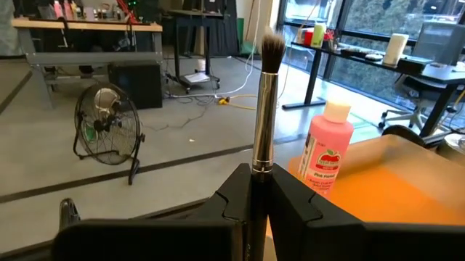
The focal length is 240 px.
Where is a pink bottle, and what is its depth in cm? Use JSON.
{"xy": [331, 130], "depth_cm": 27.4}
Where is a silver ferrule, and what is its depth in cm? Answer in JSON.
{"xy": [262, 158], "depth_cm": 8.9}
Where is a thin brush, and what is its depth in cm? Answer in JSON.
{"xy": [273, 40], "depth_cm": 7.9}
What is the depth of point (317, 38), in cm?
230.6
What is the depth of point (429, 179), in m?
0.399
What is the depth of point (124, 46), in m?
2.526
